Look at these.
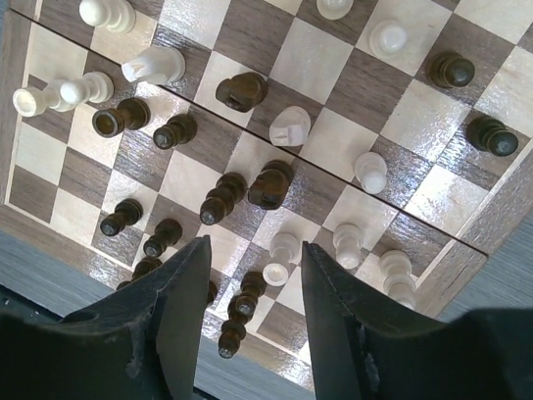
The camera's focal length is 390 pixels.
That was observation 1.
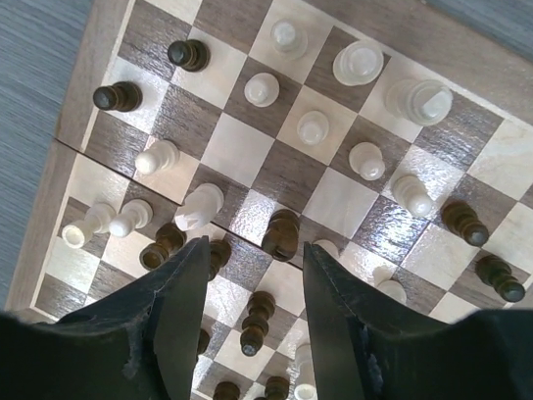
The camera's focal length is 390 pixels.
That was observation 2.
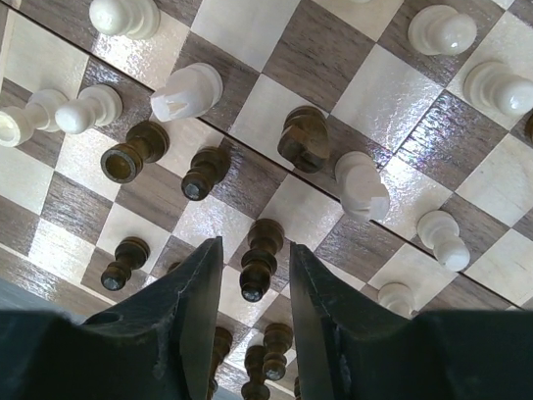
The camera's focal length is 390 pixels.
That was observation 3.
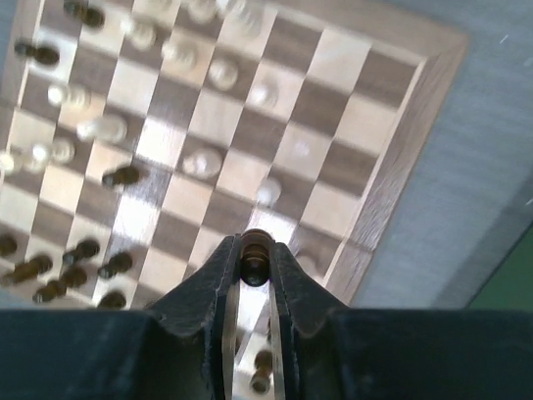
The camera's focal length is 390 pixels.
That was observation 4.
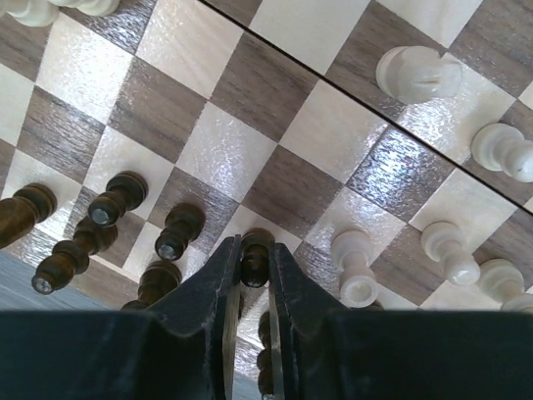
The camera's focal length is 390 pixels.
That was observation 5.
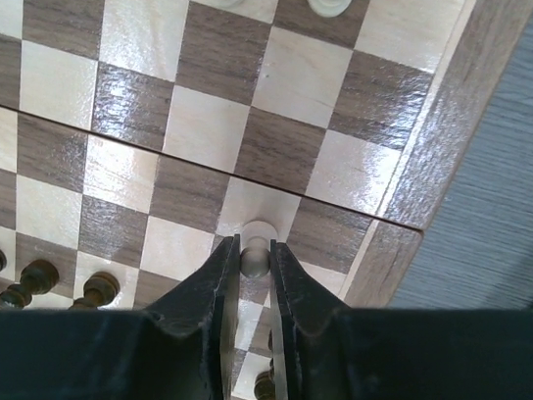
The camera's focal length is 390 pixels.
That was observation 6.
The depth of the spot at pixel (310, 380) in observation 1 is 25.5 centimetres.
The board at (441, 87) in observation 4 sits 23.2 centimetres from the camera.
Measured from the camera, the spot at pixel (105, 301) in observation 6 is 17.6 centimetres away.
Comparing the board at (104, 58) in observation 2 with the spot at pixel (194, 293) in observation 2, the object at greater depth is the board at (104, 58) in observation 2.
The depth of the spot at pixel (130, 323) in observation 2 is 6.7 centimetres.
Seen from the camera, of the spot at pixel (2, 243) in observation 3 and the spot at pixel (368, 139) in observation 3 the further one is the spot at pixel (2, 243) in observation 3.
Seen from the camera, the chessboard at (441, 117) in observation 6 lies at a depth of 14.3 centimetres.
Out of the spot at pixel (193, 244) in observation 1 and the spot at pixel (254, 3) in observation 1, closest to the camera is the spot at pixel (193, 244) in observation 1.
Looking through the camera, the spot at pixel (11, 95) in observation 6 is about 15.3 centimetres away.
